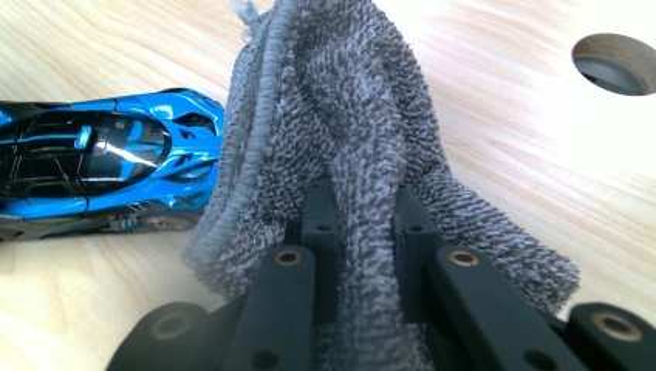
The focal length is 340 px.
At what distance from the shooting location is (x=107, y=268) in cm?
14.8

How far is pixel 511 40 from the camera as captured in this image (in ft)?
0.66

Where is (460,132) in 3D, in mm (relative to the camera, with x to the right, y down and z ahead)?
(69, -28, 172)

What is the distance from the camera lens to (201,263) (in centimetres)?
8.5

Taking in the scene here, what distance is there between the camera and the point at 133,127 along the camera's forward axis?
0.15 meters

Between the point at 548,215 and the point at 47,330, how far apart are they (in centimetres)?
22.1

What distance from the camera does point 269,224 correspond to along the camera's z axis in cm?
9.2

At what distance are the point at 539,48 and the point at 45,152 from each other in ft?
0.84

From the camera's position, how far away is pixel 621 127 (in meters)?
0.17

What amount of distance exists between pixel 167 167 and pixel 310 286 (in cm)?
10.8

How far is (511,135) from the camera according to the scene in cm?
17.0

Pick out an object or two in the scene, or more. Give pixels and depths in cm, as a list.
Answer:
- car (101, 166): 14.0 cm
- cloth (341, 93): 9.1 cm

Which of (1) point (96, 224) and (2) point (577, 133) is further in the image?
(2) point (577, 133)

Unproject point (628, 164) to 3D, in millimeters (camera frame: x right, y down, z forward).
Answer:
(145, -10, 160)

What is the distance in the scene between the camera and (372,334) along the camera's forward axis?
7.0 cm

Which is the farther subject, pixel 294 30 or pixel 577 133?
pixel 577 133

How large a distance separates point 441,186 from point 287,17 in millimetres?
66

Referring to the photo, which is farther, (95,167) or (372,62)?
(95,167)
